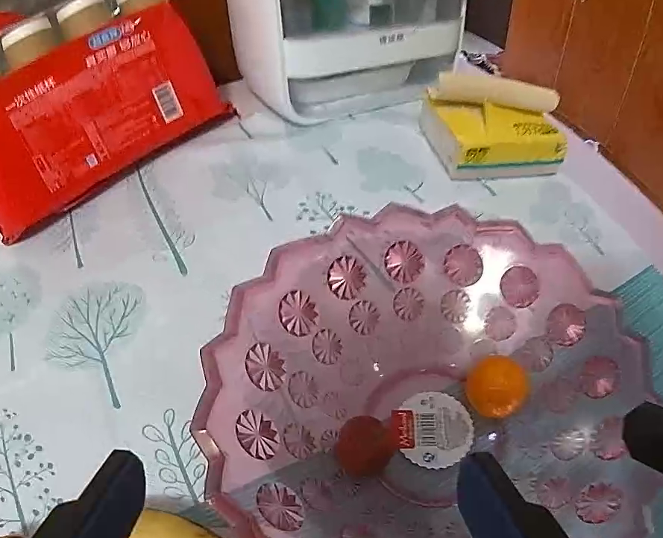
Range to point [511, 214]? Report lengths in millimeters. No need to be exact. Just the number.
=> 418
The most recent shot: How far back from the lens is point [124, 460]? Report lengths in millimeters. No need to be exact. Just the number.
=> 94
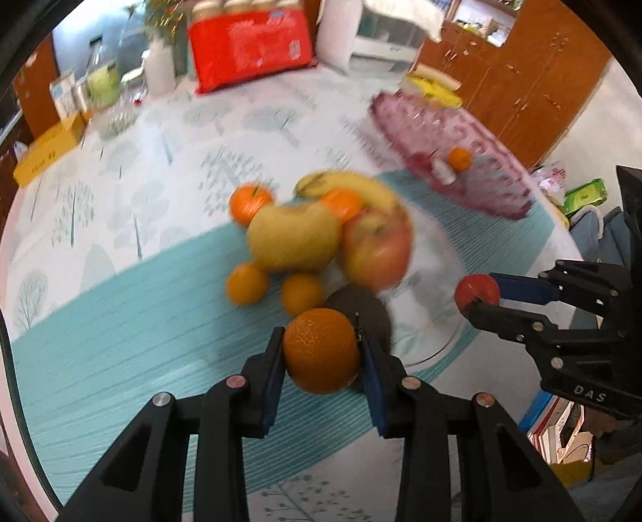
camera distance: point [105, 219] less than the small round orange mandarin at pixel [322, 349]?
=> No
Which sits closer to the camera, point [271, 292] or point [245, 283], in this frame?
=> point [245, 283]
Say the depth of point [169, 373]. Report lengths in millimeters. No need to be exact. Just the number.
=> 163
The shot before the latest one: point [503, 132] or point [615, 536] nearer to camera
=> point [615, 536]
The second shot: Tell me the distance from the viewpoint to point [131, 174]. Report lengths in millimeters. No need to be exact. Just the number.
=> 250
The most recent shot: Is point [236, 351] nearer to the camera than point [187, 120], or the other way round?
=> point [236, 351]
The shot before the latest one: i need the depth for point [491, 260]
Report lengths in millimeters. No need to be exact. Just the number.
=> 313
